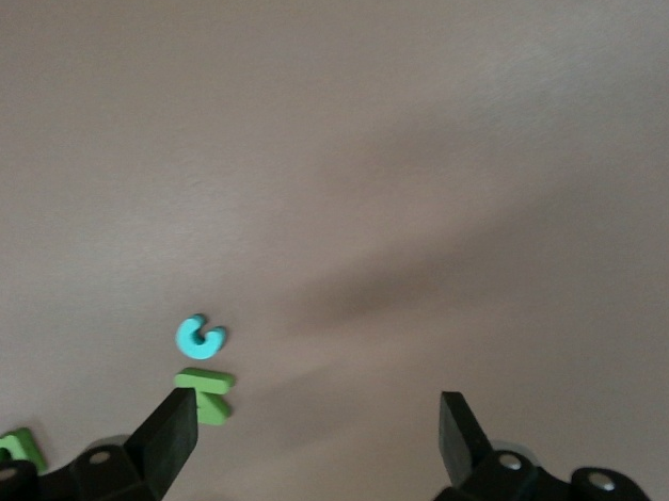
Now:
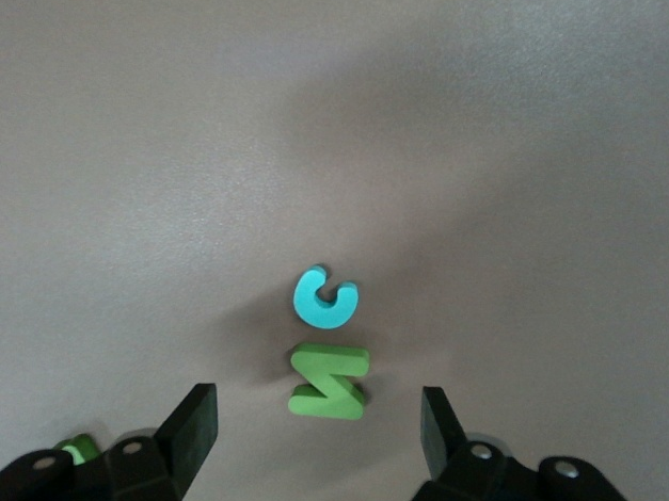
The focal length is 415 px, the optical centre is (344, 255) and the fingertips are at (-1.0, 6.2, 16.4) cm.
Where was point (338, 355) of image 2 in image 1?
[206, 378]
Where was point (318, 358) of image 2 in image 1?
[192, 380]
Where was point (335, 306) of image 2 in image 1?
[205, 344]
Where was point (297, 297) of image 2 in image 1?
[178, 336]
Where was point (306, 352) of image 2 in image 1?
[184, 375]
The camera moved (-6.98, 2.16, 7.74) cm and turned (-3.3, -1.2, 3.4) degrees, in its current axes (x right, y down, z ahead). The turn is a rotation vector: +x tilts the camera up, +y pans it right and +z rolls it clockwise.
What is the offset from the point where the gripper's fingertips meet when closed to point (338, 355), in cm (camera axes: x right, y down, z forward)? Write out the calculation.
In image 1: (206, 378)
Lens distortion: small
With the camera's turn undone = (206, 378) rotated by (3.3, 1.2, -3.4) degrees = (224, 359)
Parallax in x = 224 - 338 = -114 px
Pixels from centre = 224 - 344 = -120 px
Depth = (focal length * move right - pixels from centre * move ahead) / parallax = (415 * (-6.98) - (-120) * 7.74) / (-114) = (-2896.7 - (-928.8)) / (-114) = -1967.9 / (-114) = 17.3 cm
Right of the camera = (x - centre x) * depth / focal length = (338 - 344) * 17.3 / 415 = -0.3 cm
Down from the camera = (y - centre y) * depth / focal length = (355 - 255) * 17.3 / 415 = 4.2 cm
From the fingertips = (right, down, depth) - fingertips = (-0.3, 4.2, 17.3) - (-1.0, 6.2, 16.4) = (0.7, -2.0, 0.9) cm
Between the fingers? no
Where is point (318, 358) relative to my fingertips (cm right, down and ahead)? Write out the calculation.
In image 1: (192, 380)
Lens distortion: small
With the camera's turn undone = (192, 380) rotated by (3.3, 1.2, -3.4) degrees = (211, 362)
Parallax in x = 211 - 318 = -107 px
Pixels from centre = 211 - 344 = -133 px
Depth = (focal length * move right - pixels from centre * move ahead) / parallax = (415 * (-6.98) - (-133) * 7.74) / (-107) = (-2896.7 - (-1029.42)) / (-107) = -1867.28 / (-107) = 17.5 cm
Right of the camera = (x - centre x) * depth / focal length = (318 - 344) * 17.5 / 415 = -1.1 cm
Down from the camera = (y - centre y) * depth / focal length = (358 - 255) * 17.5 / 415 = 4.3 cm
From the fingertips = (right, down, depth) - fingertips = (-1.1, 4.3, 17.5) - (-1.0, 6.2, 16.4) = (-0.1, -1.9, 1.1) cm
Between the fingers? maybe
